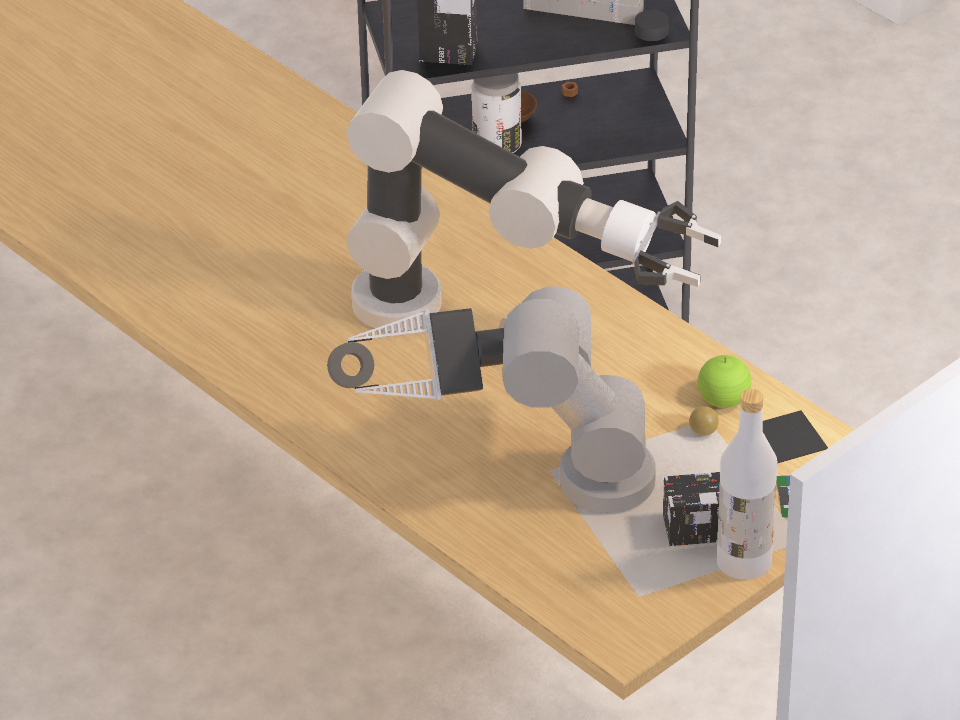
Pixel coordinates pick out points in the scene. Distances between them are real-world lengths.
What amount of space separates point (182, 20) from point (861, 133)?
1543 mm

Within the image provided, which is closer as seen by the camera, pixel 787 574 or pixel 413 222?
pixel 787 574

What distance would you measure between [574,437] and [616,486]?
0.106 m

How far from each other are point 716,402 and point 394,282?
1.712ft

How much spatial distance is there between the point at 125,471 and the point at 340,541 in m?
0.422

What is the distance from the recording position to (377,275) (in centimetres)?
501.8

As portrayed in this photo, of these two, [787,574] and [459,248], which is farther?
[459,248]

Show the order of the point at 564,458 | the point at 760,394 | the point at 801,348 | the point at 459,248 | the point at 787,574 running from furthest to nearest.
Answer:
the point at 801,348, the point at 459,248, the point at 564,458, the point at 760,394, the point at 787,574

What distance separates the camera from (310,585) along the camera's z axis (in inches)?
223.15

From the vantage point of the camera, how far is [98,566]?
18.738 feet

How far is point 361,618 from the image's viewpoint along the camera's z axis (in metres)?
5.606

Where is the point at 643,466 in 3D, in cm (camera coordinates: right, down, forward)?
(23.1, 15.0, 478.2)

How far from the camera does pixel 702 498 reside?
467.2cm

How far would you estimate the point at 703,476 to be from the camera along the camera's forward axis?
470.6 cm

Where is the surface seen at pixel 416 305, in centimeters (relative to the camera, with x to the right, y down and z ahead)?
(-9.5, -8.1, 506.3)

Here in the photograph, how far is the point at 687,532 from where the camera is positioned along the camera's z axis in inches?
184.74

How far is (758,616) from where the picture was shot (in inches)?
220.28

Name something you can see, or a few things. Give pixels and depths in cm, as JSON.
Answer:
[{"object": "ball", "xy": [703, 421], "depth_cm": 485.2}]
